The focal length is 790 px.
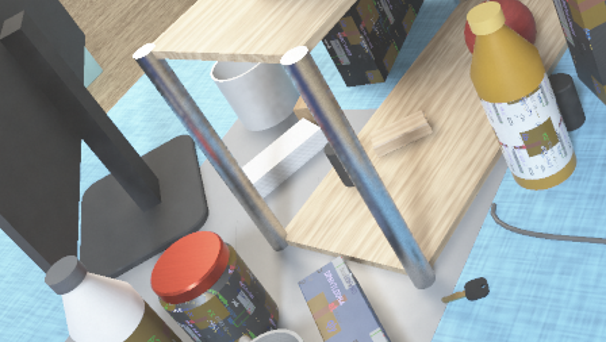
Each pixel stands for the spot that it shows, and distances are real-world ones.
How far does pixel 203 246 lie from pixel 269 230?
11.6 centimetres

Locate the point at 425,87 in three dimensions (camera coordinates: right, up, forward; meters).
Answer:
(0.145, 0.099, 0.919)

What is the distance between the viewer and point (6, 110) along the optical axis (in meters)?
0.78

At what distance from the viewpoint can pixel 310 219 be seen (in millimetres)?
840

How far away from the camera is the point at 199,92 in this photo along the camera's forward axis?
1.20 metres

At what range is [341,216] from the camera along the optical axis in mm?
819

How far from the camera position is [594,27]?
699 mm

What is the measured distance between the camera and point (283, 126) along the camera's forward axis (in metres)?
1.02

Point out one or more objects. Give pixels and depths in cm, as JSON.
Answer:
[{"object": "bottle", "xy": [129, 339], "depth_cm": 68.0}, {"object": "mug", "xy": [256, 92], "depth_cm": 99.9}]

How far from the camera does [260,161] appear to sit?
937 mm

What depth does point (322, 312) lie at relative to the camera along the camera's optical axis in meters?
0.69

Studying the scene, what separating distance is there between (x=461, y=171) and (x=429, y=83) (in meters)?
0.17

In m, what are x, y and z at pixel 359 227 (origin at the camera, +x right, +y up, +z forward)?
(0.057, -0.057, 0.794)
